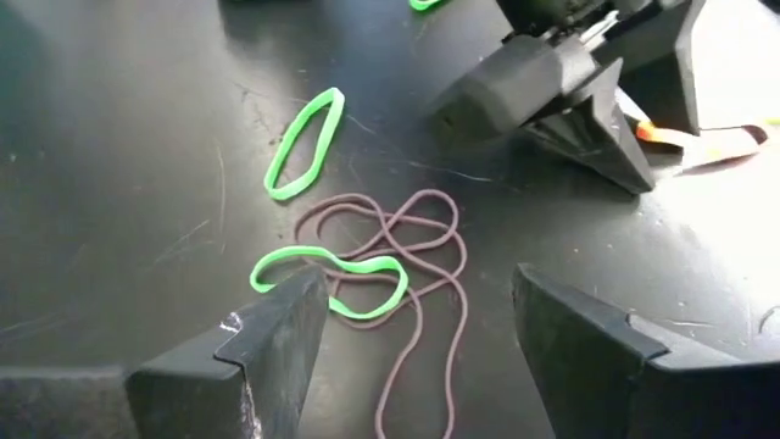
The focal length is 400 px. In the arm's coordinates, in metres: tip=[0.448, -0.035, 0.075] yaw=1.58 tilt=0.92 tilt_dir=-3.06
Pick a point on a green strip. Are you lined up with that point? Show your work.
Green strip: pixel (332, 96)
Where the gripper would land if lowered straight down: (429, 355)
Gap right in the picture ≈ -0.054 m
Gap up in the picture ≈ 0.154 m
Picture right, in the arm's axes = (cos(yaw), sin(yaw)) = (cos(1.58), sin(1.58)) = (-0.009, 1.000)
Picture up, in the arm's axes = (-sin(yaw), cos(yaw)) = (-1.000, -0.009)
Move = gap right * picture right + gap up * picture up = -0.054 * (-0.009, 1.000) + 0.154 * (-1.000, -0.009) = (-0.154, -0.055) m
Target = tip + move = (0.448, -0.035) + (-0.154, -0.055) = (0.294, -0.090) m
Distance to move = sqrt((-0.154)^2 + (-0.055)^2) = 0.164 m
Lined up (within 0.02 m)? 0.164 >= 0.02, so no
